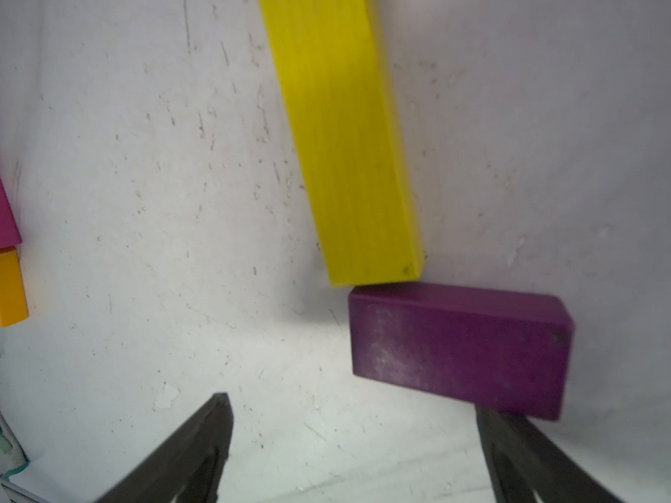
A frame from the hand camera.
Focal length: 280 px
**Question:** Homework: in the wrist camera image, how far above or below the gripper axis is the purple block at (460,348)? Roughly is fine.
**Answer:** up by 0.03 meters

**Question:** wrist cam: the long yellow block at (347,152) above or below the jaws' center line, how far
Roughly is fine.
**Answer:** up by 0.07 meters

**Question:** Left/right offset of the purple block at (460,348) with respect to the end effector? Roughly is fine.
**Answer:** right by 0.03 meters

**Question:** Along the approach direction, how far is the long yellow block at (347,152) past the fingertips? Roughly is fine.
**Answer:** roughly 0.02 meters

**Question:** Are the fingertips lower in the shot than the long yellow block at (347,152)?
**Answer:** yes

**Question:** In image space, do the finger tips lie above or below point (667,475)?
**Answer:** above

